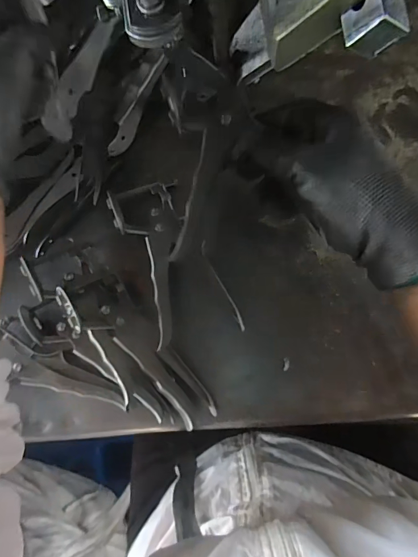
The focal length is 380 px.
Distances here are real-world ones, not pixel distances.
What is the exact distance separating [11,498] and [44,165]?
0.951ft

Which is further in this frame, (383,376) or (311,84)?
(311,84)

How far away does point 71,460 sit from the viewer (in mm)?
1003

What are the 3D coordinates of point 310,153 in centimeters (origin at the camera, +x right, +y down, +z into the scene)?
(6.3, -7.7, 24.5)

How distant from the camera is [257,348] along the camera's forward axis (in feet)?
1.198

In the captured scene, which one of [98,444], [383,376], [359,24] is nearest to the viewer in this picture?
[359,24]

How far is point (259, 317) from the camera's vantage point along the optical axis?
367 mm

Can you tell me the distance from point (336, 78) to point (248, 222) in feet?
0.539

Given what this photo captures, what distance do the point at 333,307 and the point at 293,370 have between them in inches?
2.74

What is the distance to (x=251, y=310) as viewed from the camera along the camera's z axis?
368mm

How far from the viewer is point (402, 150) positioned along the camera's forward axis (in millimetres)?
369

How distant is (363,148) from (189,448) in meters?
0.335

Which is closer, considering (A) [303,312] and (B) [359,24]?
(B) [359,24]

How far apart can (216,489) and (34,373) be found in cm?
19.7

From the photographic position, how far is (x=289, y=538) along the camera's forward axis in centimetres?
19.3

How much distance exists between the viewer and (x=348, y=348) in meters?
0.354

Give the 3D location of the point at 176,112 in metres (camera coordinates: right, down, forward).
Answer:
(-0.024, -0.123, 0.289)

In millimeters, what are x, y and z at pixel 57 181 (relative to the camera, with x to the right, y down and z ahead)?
(-149, -95, 375)

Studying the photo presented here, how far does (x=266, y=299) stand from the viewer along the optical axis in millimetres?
368

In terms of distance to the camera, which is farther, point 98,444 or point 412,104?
point 98,444

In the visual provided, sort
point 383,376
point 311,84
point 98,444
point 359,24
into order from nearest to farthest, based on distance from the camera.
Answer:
point 359,24
point 383,376
point 311,84
point 98,444

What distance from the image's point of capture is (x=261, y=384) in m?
0.361

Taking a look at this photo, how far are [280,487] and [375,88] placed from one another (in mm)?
370
